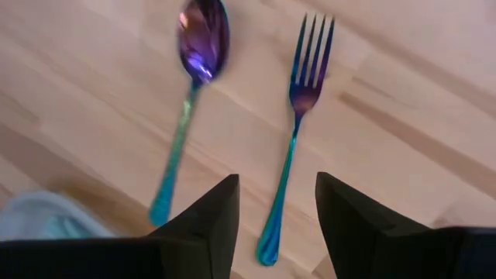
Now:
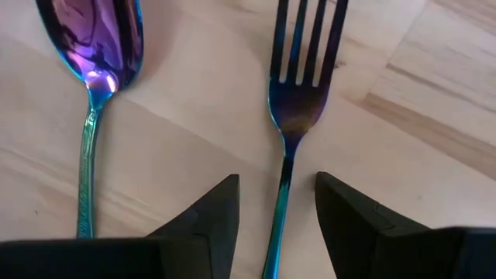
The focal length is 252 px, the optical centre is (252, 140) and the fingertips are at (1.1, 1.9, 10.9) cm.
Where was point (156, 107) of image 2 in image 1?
[228, 93]
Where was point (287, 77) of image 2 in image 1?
[299, 81]
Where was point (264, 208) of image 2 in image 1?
[279, 153]
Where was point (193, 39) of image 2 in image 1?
[253, 59]
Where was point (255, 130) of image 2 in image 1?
[280, 109]
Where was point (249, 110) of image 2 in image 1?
[278, 98]
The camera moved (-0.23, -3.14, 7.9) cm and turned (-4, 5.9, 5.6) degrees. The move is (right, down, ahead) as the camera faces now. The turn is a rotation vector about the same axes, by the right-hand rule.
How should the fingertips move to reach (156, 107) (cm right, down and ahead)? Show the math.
In image 1: (228, 93)
Lens distortion: small
Without the rotation = (228, 93) rotated by (4, -5.9, -5.6) degrees = (195, 78)
Shift in x = 195 - 156 = 39 px
Pixels from centre = 195 - 252 = -57 px
Depth = (focal length * move right - pixels from centre * move ahead) / shift = (252 * (-0.23) - (-57) * 7.9) / 39 = (-57.96 - (-450.3)) / 39 = 392.34 / 39 = 10.1 cm
Right of the camera = (x - centre x) * depth / focal length = (156 - 252) * 10.1 / 252 = -3.8 cm
Down from the camera = (y - centre y) * depth / focal length = (107 - 140) * 10.1 / 252 = -1.3 cm
Offset = (right, down, depth) - fingertips = (-3.8, -1.3, 10.1) - (1.1, 1.9, 10.9) = (-4.9, -3.2, -0.8) cm
Between the fingers? no
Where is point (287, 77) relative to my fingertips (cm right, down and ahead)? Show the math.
In image 1: (299, 81)
Lens distortion: small, but the parallax is too slight for a reliable depth
Depth by eye ≈ 8.9 cm
Right of the camera = (x - centre x) * depth / focal length = (287 - 252) * 8.9 / 252 = 1.2 cm
Down from the camera = (y - centre y) * depth / focal length = (77 - 140) * 8.9 / 252 = -2.2 cm
Offset = (right, down, depth) - fingertips = (1.2, -2.2, 8.9) - (1.1, 1.9, 10.9) = (0.1, -4.1, -2.0) cm
Between the fingers? no
